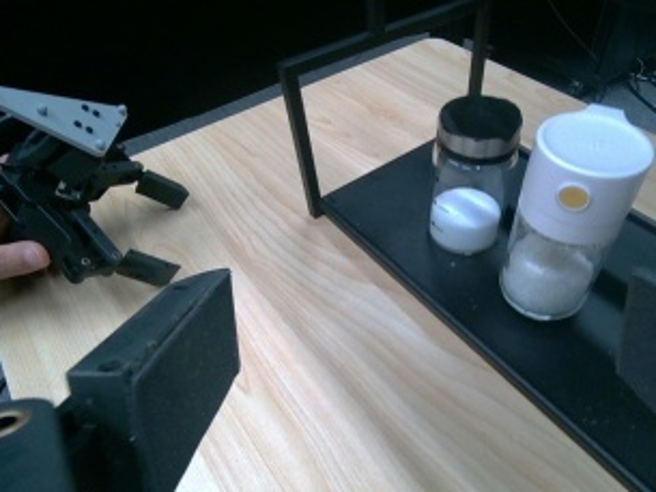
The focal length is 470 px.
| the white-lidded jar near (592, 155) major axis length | 5.4 in. |
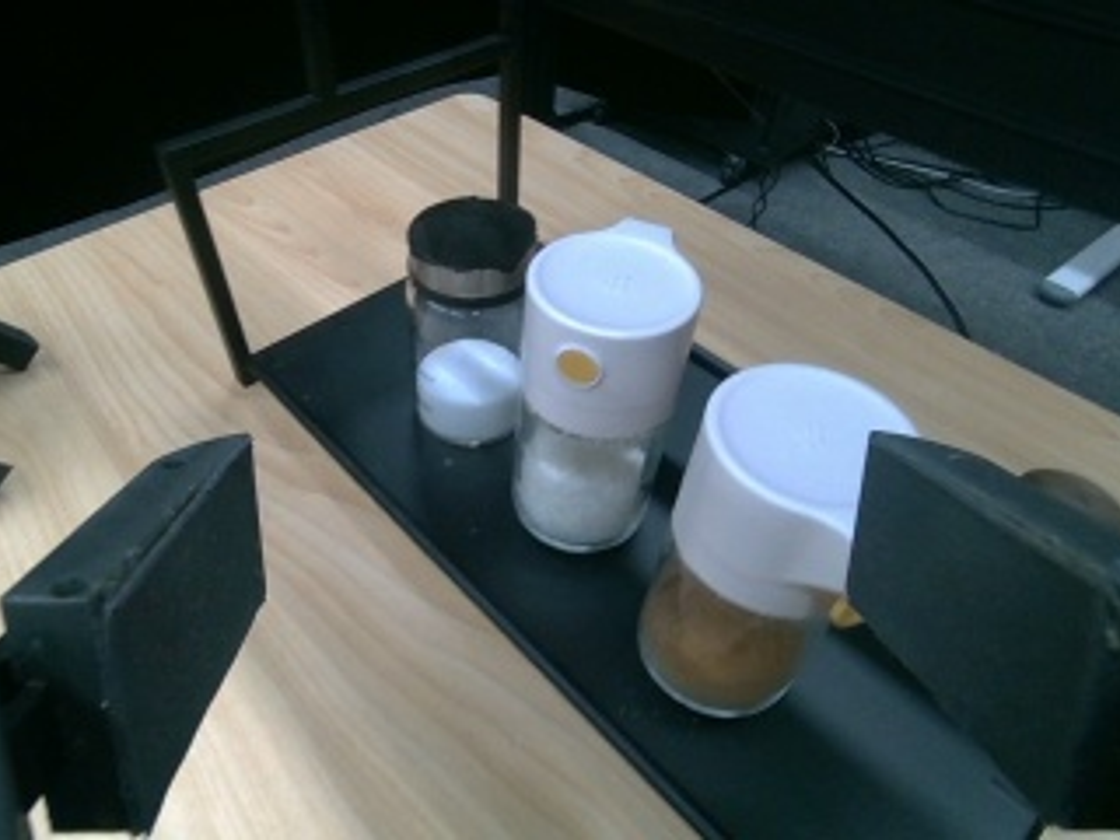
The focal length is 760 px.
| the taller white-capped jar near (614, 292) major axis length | 5.3 in. |
